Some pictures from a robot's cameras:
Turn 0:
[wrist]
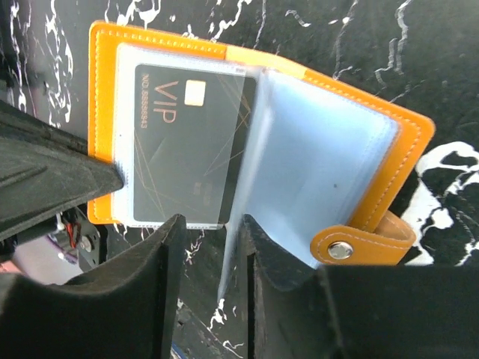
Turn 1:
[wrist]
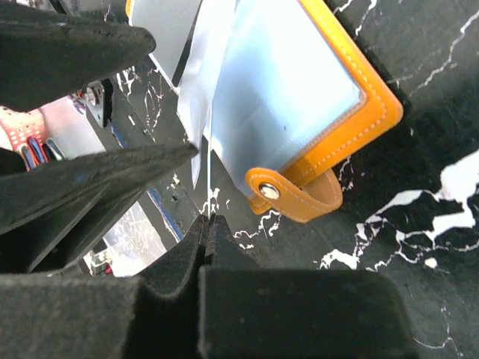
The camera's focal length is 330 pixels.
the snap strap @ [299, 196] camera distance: 5 inches
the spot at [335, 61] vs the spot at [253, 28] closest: the spot at [335, 61]
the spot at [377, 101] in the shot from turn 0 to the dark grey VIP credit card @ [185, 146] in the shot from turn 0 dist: 3 inches
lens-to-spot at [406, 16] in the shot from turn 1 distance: 4 inches
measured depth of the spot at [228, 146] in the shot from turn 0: 6 inches
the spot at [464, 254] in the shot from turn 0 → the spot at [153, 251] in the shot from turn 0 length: 5 inches
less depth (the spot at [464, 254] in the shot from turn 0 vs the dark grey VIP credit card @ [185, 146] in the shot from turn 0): the spot at [464, 254] in the shot from turn 0
